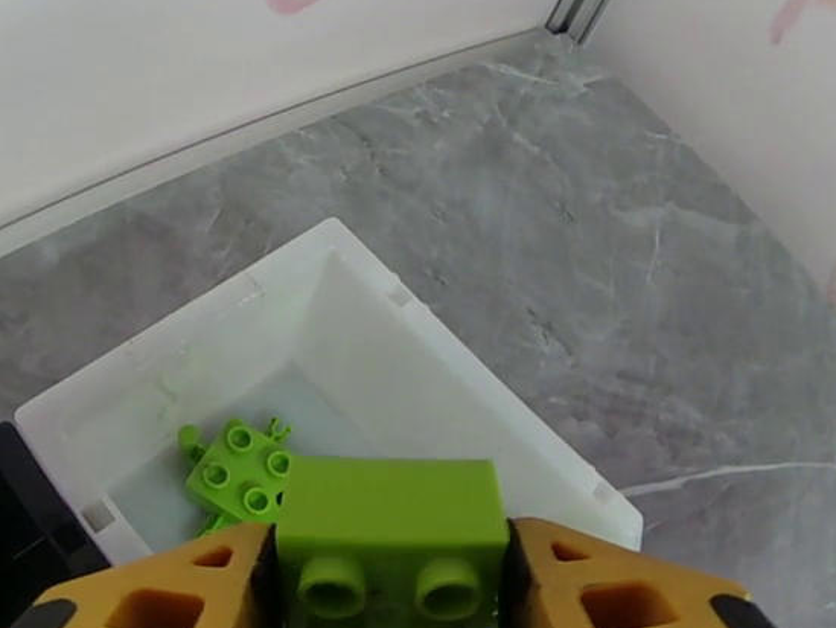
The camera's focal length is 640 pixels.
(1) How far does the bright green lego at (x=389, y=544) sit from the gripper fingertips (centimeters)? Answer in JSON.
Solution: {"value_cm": 1.7}
